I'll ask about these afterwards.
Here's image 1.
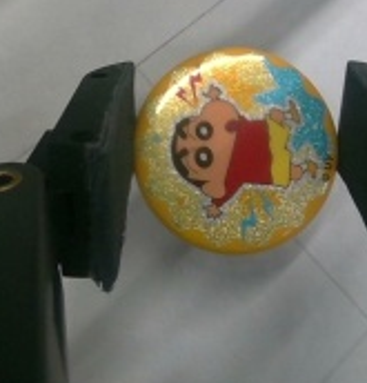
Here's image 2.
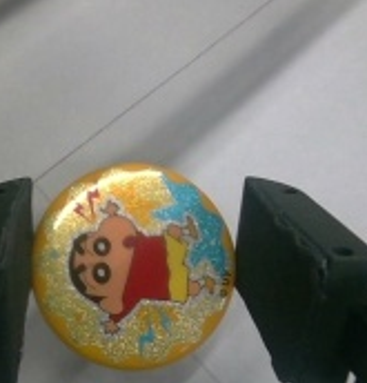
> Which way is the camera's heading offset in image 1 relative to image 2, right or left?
left
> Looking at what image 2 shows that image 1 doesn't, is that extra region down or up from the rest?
up
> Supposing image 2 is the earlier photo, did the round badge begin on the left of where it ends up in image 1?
yes
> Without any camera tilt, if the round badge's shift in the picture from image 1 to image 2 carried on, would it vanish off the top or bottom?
bottom
